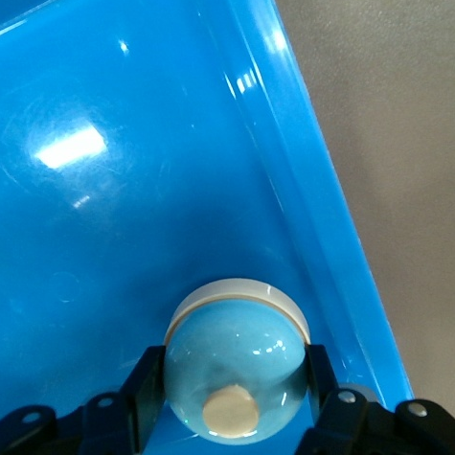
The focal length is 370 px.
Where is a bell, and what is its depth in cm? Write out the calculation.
Pixel: (236, 359)
Endpoints: (164, 360), (305, 363)
Span in pixels = √((305 − 164)² + (363 − 360)²) = 141 px
True span ≈ 5.3 cm
Depth = focal length × true span / span in pixels = 370 × 5.3 / 141 = 13.9 cm
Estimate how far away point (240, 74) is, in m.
0.144
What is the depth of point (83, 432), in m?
0.097
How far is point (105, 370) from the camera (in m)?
0.194
